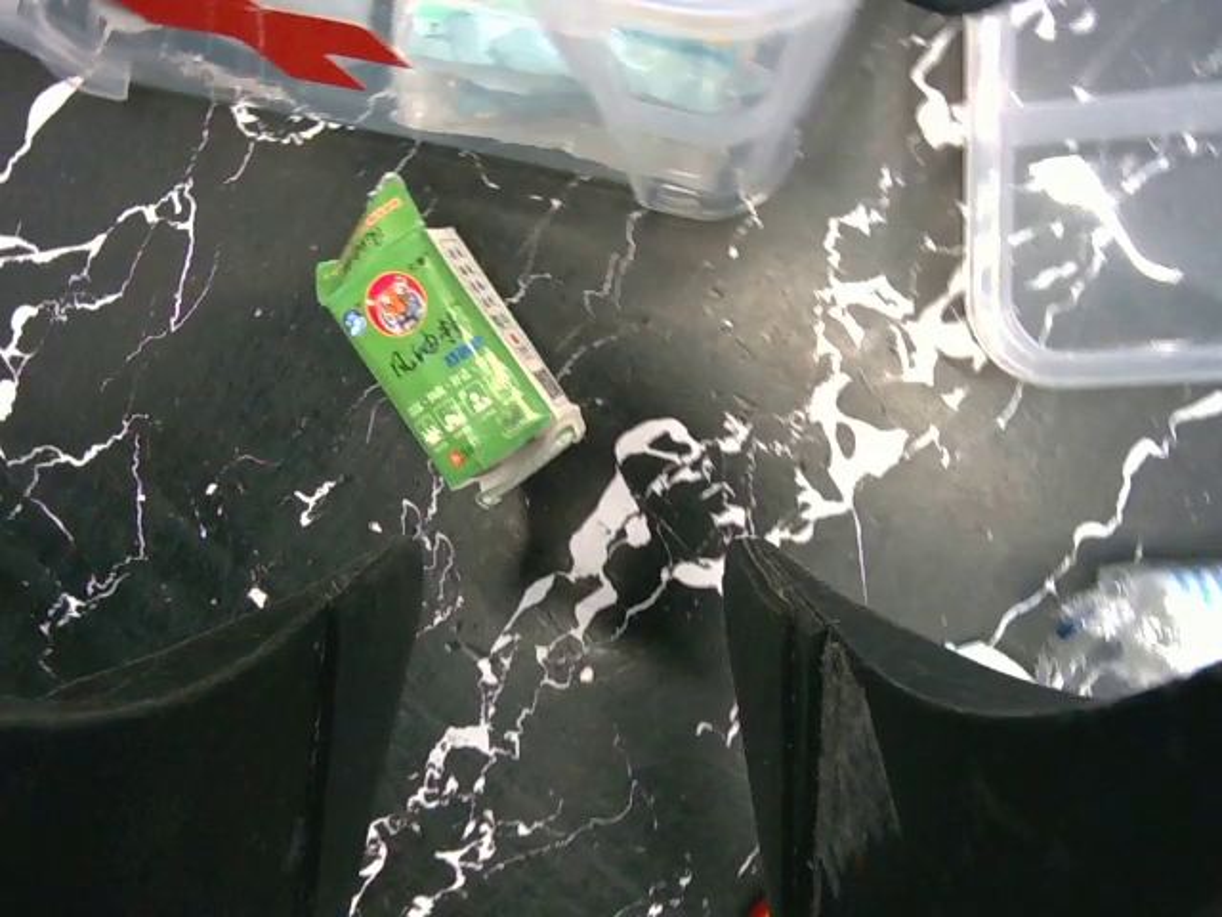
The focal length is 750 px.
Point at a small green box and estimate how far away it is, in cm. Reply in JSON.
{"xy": [443, 356], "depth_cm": 17.8}
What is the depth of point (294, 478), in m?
0.211
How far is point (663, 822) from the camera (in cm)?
21.1
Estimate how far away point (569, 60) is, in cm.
14.6
